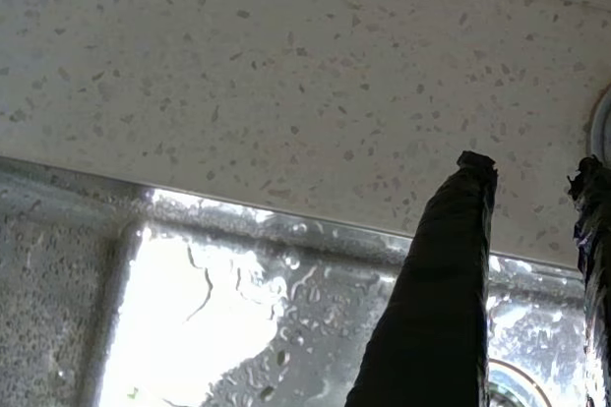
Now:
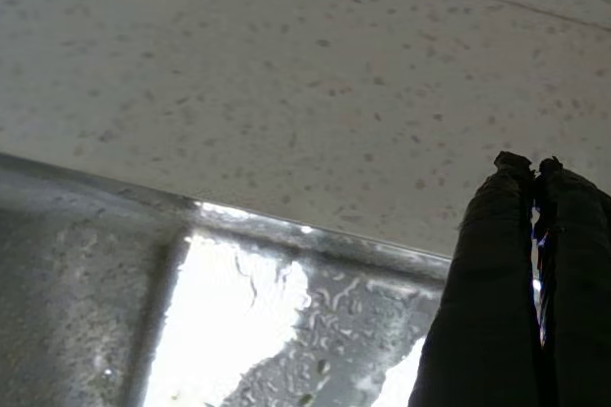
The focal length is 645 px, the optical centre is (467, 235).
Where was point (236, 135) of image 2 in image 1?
[155, 111]
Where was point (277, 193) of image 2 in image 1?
[201, 170]
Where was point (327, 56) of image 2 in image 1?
[247, 28]
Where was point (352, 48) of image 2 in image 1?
[273, 19]
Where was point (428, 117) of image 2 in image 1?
[354, 87]
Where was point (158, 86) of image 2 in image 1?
[71, 63]
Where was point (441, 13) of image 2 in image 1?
out of view
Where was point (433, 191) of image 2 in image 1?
[362, 162]
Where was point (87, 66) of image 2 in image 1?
out of view
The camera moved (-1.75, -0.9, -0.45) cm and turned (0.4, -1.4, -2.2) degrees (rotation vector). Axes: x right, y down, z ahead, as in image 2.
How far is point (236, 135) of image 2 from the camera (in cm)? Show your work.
Same point in image 1: (155, 111)
Lens distortion: small
Corrected for the turn = (155, 111) rotated by (-0.4, 1.4, 2.2) degrees = (179, 106)
Parallax in x = 179 - 236 = -57 px
Pixels from centre = 179 - 467 = -288 px
Depth = (focal length * move right - pixels from centre * move ahead) / parallax = (645 * (-1.75) - (-288) * (-0.45)) / (-57) = (-1128.75 - 129.6) / (-57) = -1258.35 / (-57) = 22.1 cm
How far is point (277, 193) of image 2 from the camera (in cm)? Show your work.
Same point in image 1: (201, 170)
Lens distortion: small
Corrected for the turn = (201, 170) rotated by (-0.4, 1.4, 2.2) degrees = (222, 165)
Parallax in x = 222 - 277 = -55 px
Pixels from centre = 222 - 467 = -245 px
Depth = (focal length * move right - pixels from centre * move ahead) / parallax = (645 * (-1.75) - (-245) * (-0.45)) / (-55) = (-1128.75 - 110.25) / (-55) = -1239 / (-55) = 22.5 cm
